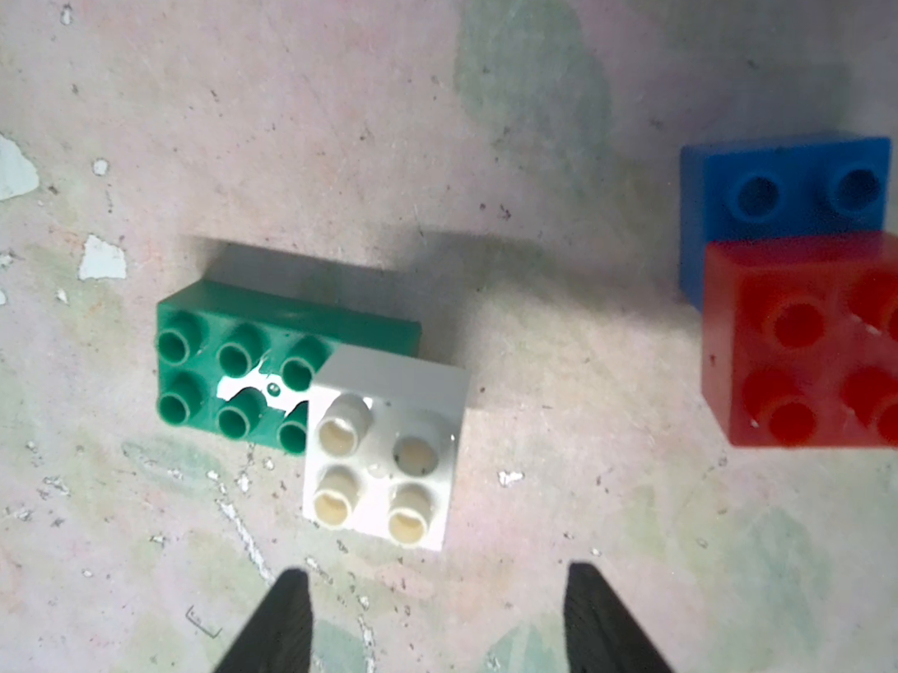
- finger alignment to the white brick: left: 0.8 centimeters / up: 0.9 centimeters
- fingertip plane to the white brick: 2.1 centimeters
